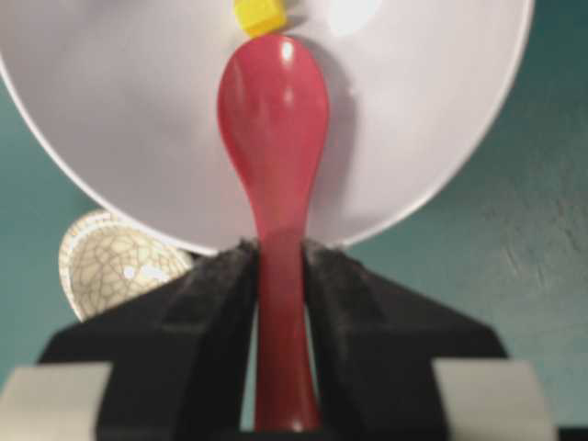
> Estimate how far from the lens the yellow hexagonal prism block @ (259, 15) is.
It's about 19.8 centimeters away.
> What's the camera depth reading for the spoon @ (274, 120)?
I'd estimate 18.1 centimeters.
> Which is further off, the point at (381, 262) or the bowl @ (432, 165)?
It's the point at (381, 262).
> How far is the spoon @ (274, 120) away from the bowl @ (432, 165)?
The distance is about 5.0 centimeters.
> From this vantage point, how far off is the point at (405, 39)?
Somewhere near 19.1 centimeters.
> The point at (358, 77) — depth?
Depth: 20.4 centimeters.
> depth from camera for the point at (403, 395)
7.4 centimeters or so.
